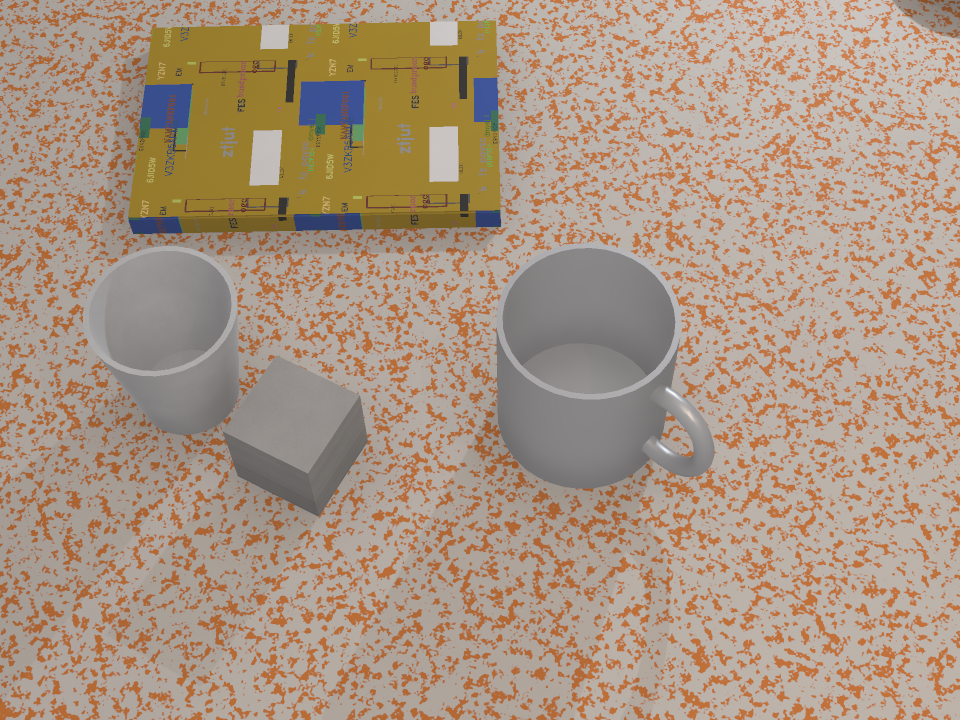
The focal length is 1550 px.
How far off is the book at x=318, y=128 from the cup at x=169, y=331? 15.9 cm
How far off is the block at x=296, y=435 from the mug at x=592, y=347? 17.4 cm
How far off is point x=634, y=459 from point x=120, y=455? 26.7 cm
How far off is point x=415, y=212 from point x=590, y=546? 21.8 cm
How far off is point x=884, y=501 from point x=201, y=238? 40.1 cm
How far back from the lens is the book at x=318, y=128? 89.8 cm
